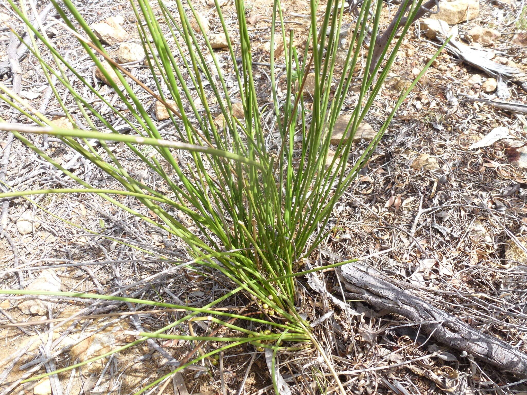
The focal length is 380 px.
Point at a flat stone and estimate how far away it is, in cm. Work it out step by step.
Pixel: (359, 135)
Opposite edges: (331, 130), (376, 132)
Span in pixels = sqrt((376 - 331)^2 + (132 - 130)^2) = 45 px
True span: about 8.5 cm
Depth = focal length * true span / span in pixels = 380 * 8.5 / 45 = 71.8 cm
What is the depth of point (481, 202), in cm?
61.3
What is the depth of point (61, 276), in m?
0.627
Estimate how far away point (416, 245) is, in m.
0.583
